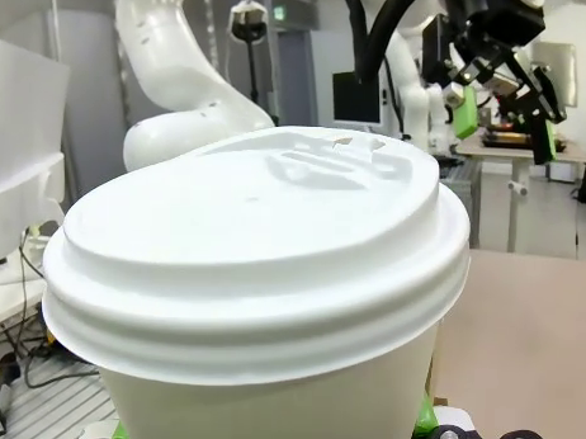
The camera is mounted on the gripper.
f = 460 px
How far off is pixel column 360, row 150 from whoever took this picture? 0.106 metres
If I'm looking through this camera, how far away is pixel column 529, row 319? 0.513 metres
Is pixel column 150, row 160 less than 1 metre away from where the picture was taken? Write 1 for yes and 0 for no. 1
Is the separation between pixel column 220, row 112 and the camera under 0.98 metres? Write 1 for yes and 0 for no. 1
